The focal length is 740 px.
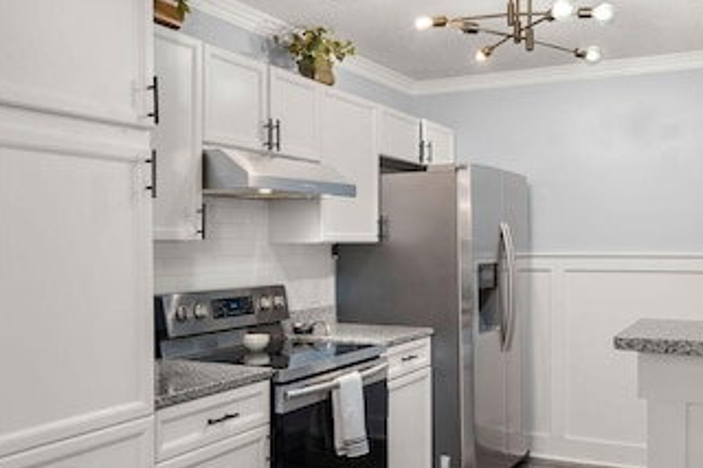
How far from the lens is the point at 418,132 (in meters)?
4.66

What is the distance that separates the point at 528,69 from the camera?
4844 millimetres

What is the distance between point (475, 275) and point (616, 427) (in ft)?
4.92

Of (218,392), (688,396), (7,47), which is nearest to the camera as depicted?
(688,396)

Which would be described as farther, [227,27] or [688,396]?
[227,27]

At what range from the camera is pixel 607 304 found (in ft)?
15.0

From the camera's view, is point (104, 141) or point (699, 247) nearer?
point (104, 141)

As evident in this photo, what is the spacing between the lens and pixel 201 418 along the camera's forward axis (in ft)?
8.11

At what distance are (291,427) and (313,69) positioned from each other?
72.6 inches

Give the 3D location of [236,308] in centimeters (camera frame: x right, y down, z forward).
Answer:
(-53, 35, 356)

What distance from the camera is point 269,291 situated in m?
3.81

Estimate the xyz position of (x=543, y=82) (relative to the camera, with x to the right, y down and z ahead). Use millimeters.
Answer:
(1285, -1008, 4854)

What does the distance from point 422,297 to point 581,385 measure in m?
1.38

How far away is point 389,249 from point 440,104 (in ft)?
5.08

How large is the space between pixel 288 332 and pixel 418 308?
73 cm

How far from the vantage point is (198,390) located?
2.44m

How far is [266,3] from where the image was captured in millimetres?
3629

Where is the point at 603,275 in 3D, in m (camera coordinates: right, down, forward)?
(1.61, 0.27, 4.60)

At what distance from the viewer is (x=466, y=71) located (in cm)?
497

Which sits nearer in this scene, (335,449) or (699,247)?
(335,449)

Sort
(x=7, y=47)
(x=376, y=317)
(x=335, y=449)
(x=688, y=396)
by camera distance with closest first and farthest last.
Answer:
1. (x=688, y=396)
2. (x=7, y=47)
3. (x=335, y=449)
4. (x=376, y=317)

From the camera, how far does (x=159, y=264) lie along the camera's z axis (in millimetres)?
3237

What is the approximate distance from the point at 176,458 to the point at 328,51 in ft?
7.29
